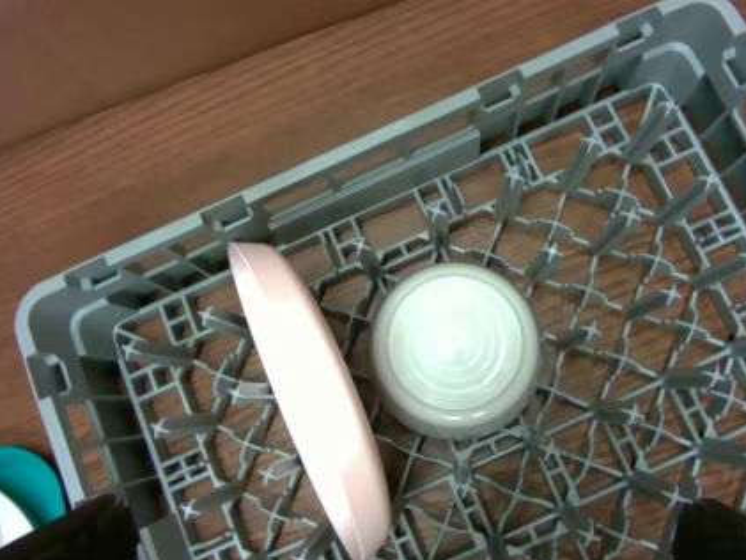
the white bowl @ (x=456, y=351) side relative to gripper (left/right) - right
forward gripper travel left to the white bowl - 22.5 centimeters
the dishwasher rack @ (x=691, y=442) offset from the fingertips along pointing direction - 25.4 centimeters
TCP approach offset of the pink plate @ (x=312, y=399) - 12.9 centimeters
the dishwasher rack left/right from fingers - 19.7 centimeters right
